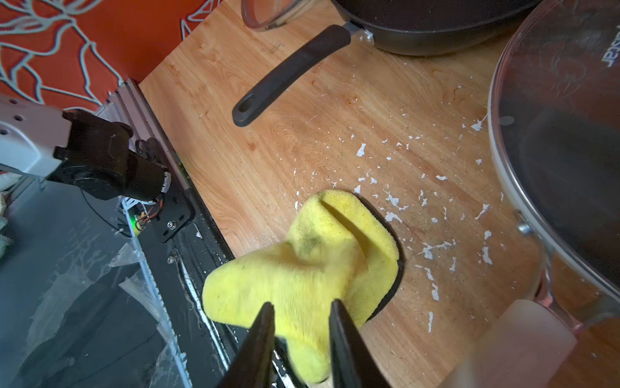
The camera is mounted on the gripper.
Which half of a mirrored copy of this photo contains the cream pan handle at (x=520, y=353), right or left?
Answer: Left.
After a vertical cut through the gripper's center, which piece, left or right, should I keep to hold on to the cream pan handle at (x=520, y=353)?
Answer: Right.
